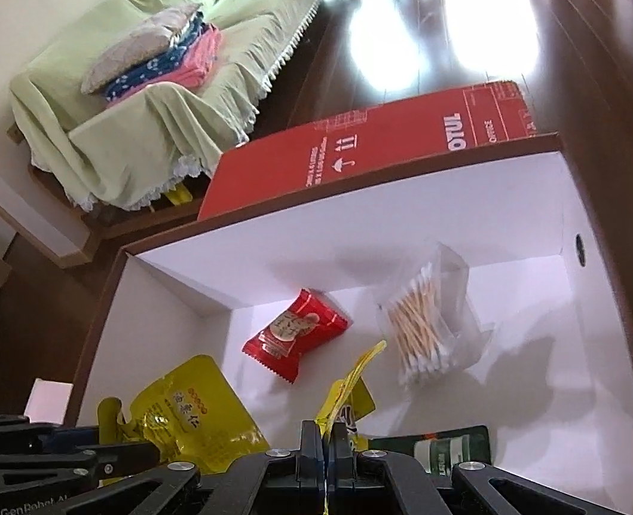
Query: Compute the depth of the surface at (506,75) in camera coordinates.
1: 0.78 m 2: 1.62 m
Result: 2
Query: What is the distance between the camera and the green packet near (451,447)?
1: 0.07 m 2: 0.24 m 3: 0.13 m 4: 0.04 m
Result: 2
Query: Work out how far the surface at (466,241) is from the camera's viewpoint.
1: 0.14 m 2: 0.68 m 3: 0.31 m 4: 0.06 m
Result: 3
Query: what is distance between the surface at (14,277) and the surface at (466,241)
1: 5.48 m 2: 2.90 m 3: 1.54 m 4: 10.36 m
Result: 2
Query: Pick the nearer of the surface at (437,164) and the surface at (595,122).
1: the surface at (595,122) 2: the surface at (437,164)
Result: 2
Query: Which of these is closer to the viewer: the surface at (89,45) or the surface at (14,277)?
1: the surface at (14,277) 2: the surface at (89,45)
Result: 2
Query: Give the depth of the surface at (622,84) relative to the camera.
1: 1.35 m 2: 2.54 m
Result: 1
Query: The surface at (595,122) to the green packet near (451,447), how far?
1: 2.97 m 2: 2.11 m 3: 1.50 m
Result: 3
